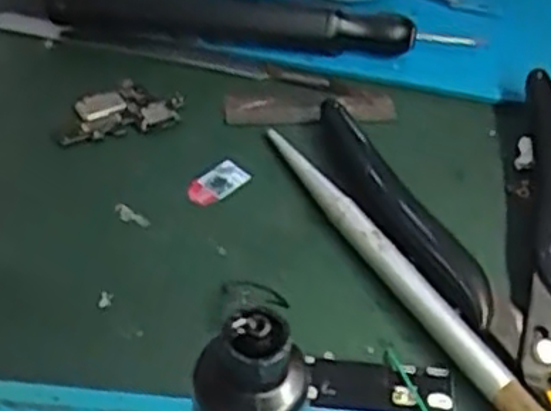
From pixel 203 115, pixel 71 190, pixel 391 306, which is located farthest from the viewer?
pixel 203 115

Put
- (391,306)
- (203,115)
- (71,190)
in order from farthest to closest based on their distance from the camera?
(203,115) → (71,190) → (391,306)

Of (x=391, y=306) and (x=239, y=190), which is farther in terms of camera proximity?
(x=239, y=190)

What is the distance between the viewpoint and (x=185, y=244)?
25.4cm

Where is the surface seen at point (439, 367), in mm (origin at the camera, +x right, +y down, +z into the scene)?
(43, 43, 227)

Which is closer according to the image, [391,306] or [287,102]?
[391,306]

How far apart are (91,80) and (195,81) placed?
0.03 meters

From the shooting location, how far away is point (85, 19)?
29.9 cm

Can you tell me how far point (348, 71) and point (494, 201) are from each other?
72 millimetres

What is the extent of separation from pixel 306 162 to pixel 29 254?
0.09 meters

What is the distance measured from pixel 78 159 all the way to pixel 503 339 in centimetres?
13.8

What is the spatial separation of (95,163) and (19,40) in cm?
6.4

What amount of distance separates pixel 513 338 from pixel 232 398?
0.413ft

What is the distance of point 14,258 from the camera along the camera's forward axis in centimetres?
24.3

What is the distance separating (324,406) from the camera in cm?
21.9

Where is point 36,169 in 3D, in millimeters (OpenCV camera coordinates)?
(-72, -11, 268)

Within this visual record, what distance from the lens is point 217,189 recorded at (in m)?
0.27

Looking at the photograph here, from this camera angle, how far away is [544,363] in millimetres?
227

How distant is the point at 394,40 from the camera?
0.989 ft

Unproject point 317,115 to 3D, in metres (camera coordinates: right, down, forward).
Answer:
(0.014, -0.029, 0.290)

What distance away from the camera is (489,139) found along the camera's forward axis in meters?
0.29

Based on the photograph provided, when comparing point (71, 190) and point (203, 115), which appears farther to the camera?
point (203, 115)

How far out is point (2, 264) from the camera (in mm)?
241
